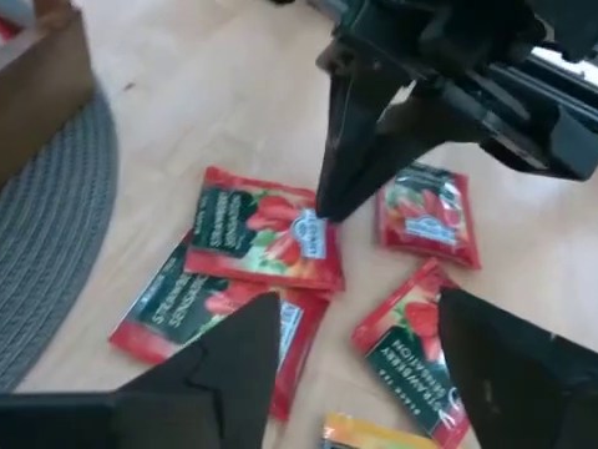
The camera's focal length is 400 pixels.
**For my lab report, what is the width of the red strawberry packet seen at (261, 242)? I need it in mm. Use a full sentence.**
For the red strawberry packet seen at (261, 242), the width is 71 mm.

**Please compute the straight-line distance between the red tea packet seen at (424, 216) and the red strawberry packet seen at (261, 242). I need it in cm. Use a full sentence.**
The red tea packet seen at (424, 216) and the red strawberry packet seen at (261, 242) are 10.2 cm apart.

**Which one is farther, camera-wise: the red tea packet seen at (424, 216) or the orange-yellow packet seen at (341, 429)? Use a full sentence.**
Between the red tea packet seen at (424, 216) and the orange-yellow packet seen at (341, 429), the greater distance from the camera belongs to the red tea packet.

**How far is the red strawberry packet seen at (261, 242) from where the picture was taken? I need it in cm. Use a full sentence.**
The depth of the red strawberry packet seen at (261, 242) is 19.7 cm.

